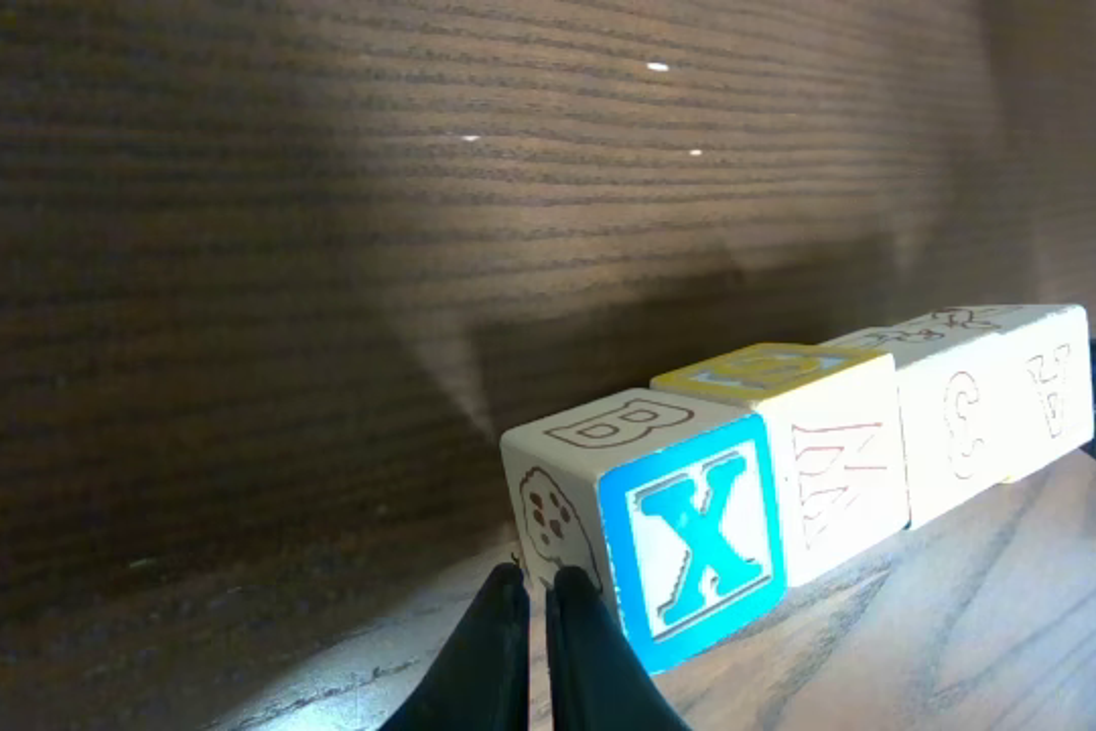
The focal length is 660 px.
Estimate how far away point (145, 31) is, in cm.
7.8
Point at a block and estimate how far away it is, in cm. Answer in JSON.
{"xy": [638, 470], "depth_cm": 8.4}
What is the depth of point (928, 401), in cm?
11.3
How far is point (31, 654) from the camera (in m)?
0.075
